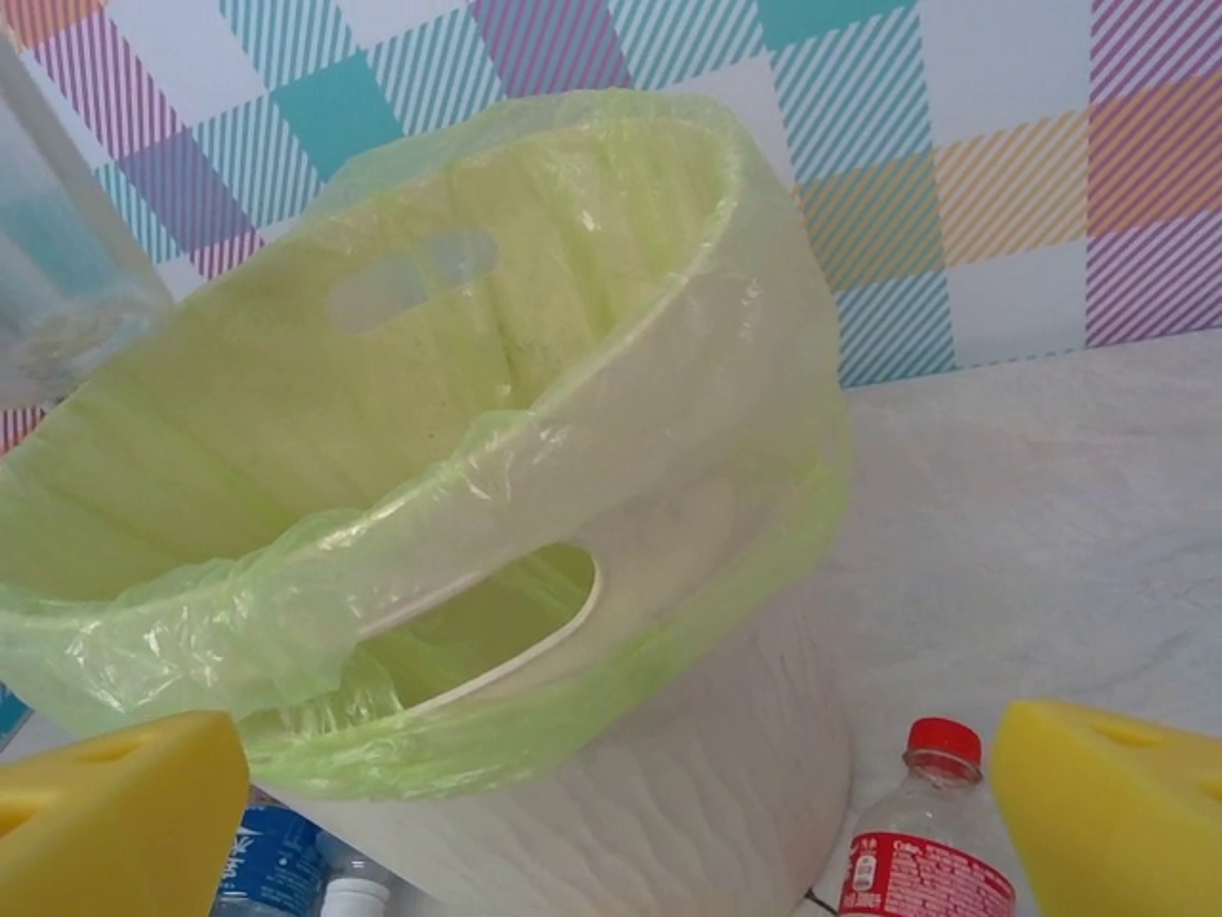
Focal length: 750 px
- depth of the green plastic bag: 0.150m.
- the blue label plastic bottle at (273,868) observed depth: 0.390m.
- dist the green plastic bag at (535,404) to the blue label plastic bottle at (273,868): 0.365m.
